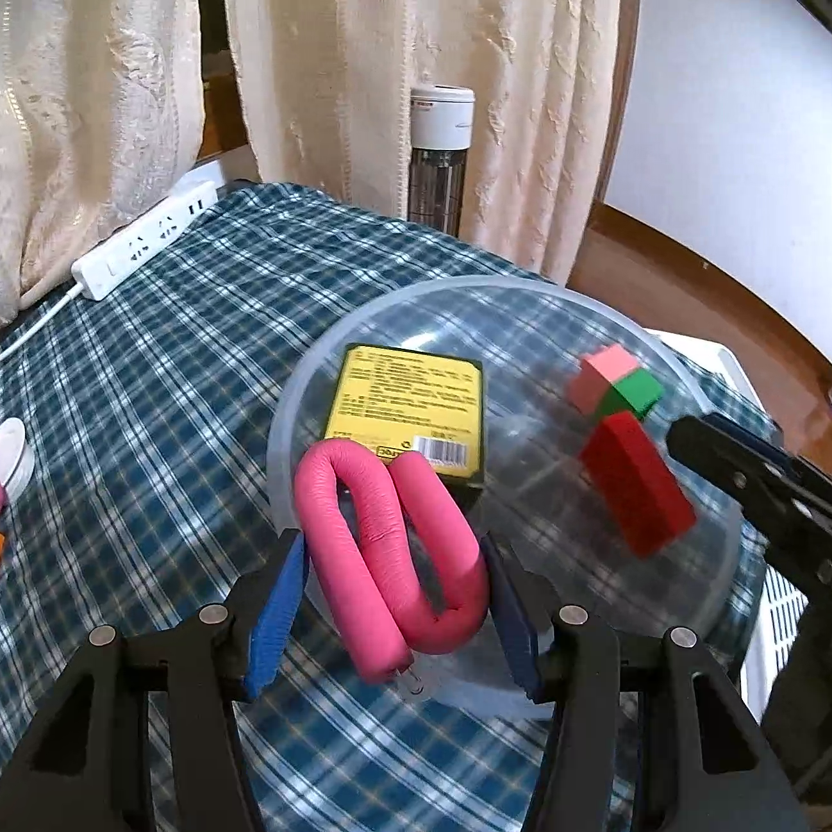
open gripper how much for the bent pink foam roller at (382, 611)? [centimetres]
4.5 centimetres, roughly.

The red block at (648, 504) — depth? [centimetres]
The depth is 14.2 centimetres.

